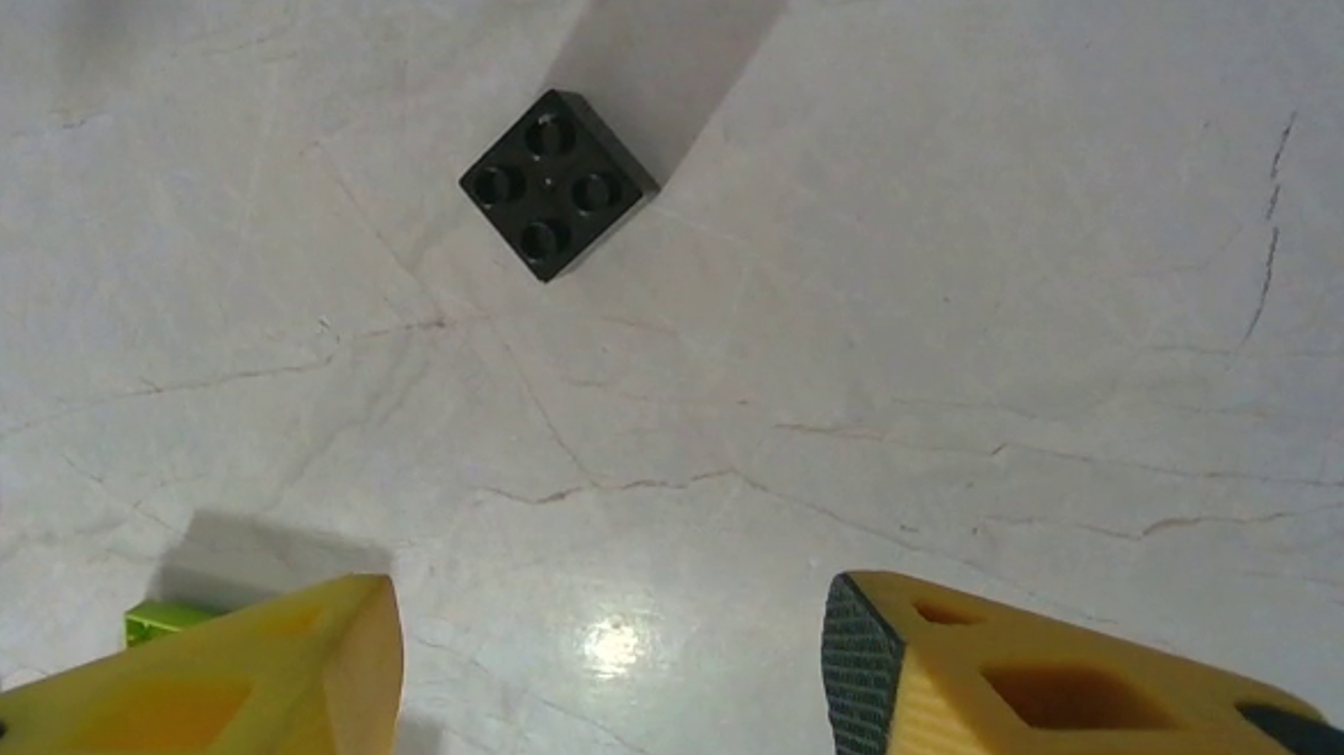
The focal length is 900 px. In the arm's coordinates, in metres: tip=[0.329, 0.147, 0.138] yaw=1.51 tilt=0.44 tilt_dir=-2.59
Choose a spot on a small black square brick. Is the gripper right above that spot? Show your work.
Small black square brick: at (558, 184)
Spot straight below the gripper: (749, 375)
Error right in the picture ≈ -0.040 m
Error up in the picture ≈ 0.046 m
Picture right, in the arm's axes = (cos(yaw), sin(yaw)) = (cos(1.51), sin(1.51)) = (0.061, 0.998)
Picture up, in the arm's axes = (-sin(yaw), cos(yaw)) = (-0.998, 0.061)
Move = error right × picture right + error up × picture up = -0.040 × (0.061, 0.998) + 0.046 × (-0.998, 0.061) = (-0.048, -0.037) m
Target = tip + move = (0.329, 0.147) + (-0.048, -0.037) = (0.281, 0.110) m
Distance to move = √((-0.048)² + (-0.037)²) = 0.061 m
Lined up (within 0.02 m)? 0.061 ≥ 0.02, so no
